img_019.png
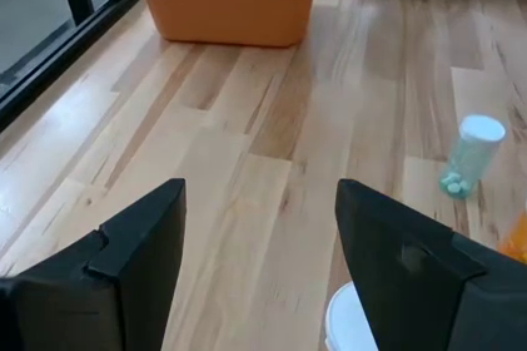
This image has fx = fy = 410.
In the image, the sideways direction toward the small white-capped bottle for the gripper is right.
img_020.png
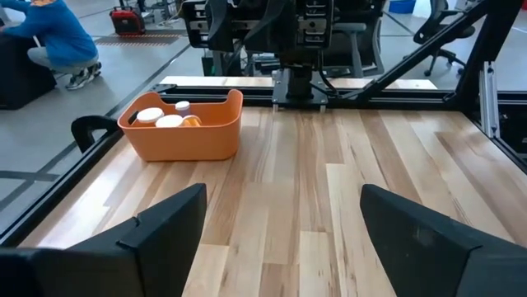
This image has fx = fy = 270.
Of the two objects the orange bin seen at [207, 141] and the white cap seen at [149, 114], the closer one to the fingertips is the orange bin.
